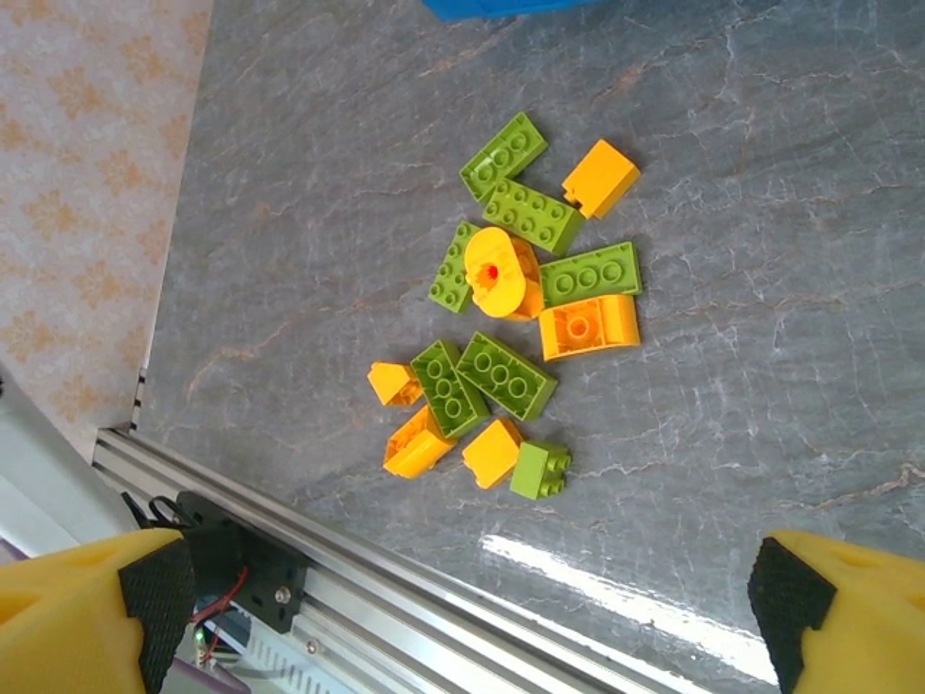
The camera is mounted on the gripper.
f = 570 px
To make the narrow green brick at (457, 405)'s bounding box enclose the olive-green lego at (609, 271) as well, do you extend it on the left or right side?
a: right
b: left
a

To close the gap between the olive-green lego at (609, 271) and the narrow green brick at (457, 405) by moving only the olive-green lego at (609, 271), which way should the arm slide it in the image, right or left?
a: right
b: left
b

